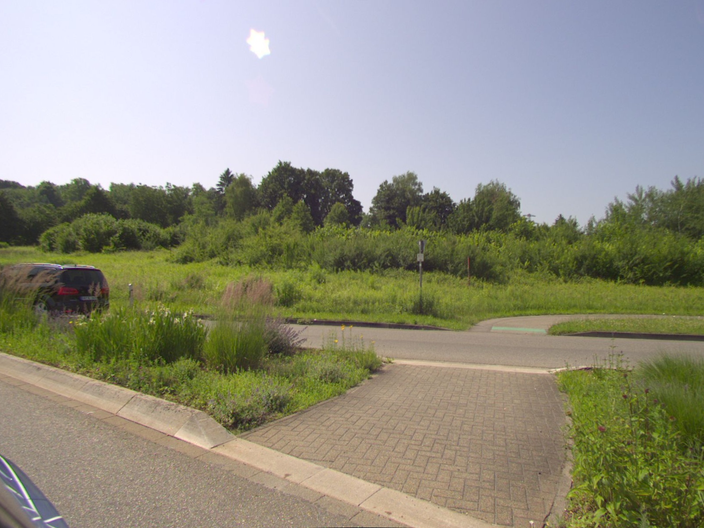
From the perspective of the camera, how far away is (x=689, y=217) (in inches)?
2306

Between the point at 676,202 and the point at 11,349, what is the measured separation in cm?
7674

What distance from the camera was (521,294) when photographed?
20.2 metres

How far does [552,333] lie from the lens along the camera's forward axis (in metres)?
11.3

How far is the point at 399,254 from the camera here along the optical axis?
2586 centimetres

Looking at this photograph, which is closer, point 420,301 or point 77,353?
point 77,353

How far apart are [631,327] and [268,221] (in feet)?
93.9

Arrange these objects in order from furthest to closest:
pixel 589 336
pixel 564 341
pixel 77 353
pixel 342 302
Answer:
pixel 342 302 > pixel 589 336 > pixel 564 341 > pixel 77 353

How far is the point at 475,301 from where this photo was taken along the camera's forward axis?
60.3ft

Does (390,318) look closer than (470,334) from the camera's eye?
No

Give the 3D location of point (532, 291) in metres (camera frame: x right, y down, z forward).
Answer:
(9.05, 1.37, 21.74)

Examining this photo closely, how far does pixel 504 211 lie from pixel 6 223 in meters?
84.3

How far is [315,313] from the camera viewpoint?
49.8 ft

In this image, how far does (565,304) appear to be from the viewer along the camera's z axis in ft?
61.3

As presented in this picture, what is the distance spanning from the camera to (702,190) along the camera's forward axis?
198ft

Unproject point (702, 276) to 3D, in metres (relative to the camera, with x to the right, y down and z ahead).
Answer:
(20.17, 0.69, 24.68)

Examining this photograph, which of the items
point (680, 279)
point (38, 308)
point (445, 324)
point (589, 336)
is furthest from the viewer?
point (680, 279)

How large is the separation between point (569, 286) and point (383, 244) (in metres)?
10.5

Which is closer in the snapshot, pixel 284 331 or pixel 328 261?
pixel 284 331

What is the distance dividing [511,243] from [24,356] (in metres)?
26.9

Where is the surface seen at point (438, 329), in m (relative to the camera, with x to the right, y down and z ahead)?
(2.44, 1.78, 12.22)

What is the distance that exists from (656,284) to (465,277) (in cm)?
1082

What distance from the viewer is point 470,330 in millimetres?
12324
